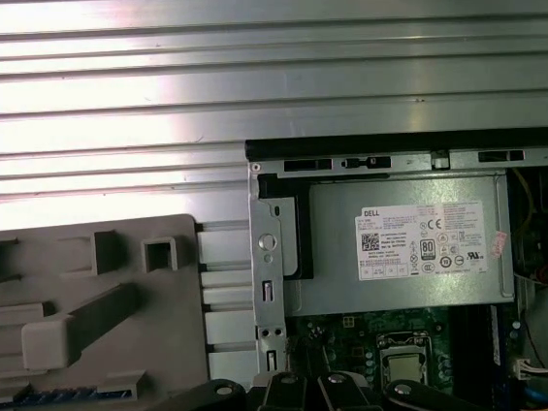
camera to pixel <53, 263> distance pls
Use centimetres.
Looks like 37.3cm.

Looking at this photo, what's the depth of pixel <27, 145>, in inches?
Close to 15.1in.

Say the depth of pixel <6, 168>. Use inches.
Somewhere near 15.1in.

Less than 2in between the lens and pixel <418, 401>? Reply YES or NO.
NO.

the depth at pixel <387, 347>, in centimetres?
I'd estimate 35.8cm.

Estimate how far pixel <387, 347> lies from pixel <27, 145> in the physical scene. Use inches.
About 15.8in apart.

